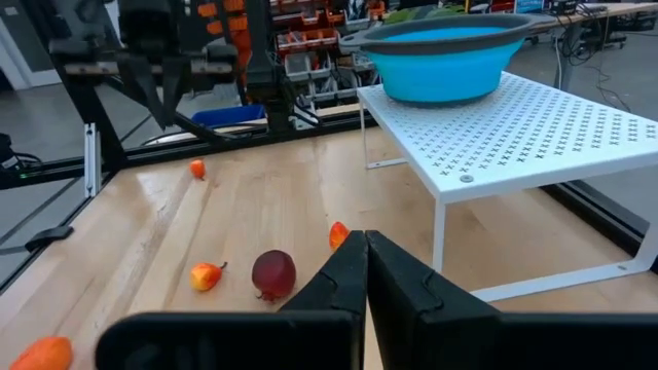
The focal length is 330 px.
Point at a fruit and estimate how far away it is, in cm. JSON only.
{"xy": [272, 271], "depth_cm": 34.0}
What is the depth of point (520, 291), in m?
0.321
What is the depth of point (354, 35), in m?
0.429
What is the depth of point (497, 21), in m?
0.428
